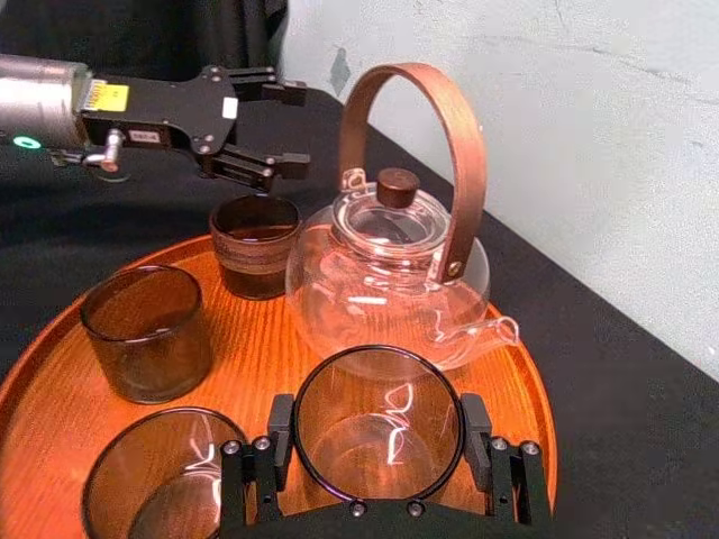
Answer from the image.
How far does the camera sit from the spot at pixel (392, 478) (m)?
0.193 m
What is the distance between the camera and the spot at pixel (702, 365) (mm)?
342 mm
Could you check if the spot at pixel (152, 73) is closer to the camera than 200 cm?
Yes
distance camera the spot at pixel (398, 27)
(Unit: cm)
58.2 cm
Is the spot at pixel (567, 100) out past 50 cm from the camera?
No
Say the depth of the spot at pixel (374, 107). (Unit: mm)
675 mm
